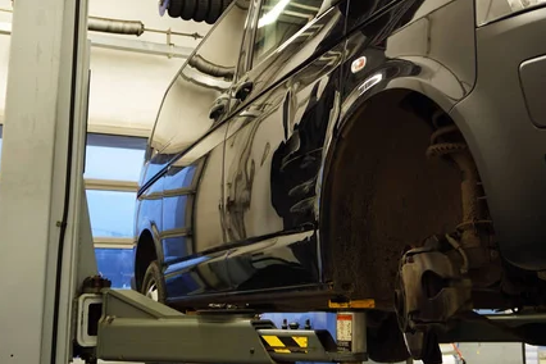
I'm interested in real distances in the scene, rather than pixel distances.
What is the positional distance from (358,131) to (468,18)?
0.47m

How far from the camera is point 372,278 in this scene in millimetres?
1931

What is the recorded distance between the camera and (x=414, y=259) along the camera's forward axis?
5.19 feet

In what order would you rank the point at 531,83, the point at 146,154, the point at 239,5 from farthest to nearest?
the point at 146,154 > the point at 239,5 > the point at 531,83

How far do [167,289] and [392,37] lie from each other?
1915mm

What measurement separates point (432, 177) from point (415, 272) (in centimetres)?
44

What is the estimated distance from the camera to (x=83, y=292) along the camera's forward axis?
2287 mm

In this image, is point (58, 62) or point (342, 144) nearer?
point (342, 144)

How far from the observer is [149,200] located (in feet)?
11.7

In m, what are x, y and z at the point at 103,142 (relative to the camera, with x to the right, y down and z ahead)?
(-1.49, -0.34, 6.41)

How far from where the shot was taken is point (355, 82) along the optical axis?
1729 mm

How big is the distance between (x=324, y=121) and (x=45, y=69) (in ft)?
2.83

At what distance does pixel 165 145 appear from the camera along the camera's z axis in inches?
138

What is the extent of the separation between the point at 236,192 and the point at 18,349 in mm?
790

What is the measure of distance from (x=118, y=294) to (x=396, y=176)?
976 millimetres

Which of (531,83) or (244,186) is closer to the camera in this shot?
(531,83)

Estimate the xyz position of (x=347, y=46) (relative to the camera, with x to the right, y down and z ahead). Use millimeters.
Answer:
(192, -346, 1835)

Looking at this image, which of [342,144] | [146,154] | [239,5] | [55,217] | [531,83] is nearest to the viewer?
[531,83]

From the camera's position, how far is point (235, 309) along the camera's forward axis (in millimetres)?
2723

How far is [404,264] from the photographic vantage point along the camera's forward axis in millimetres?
1615

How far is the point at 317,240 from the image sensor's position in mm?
1847

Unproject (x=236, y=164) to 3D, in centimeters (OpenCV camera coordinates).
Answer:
(-12, -6, 241)

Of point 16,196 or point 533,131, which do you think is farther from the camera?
point 16,196
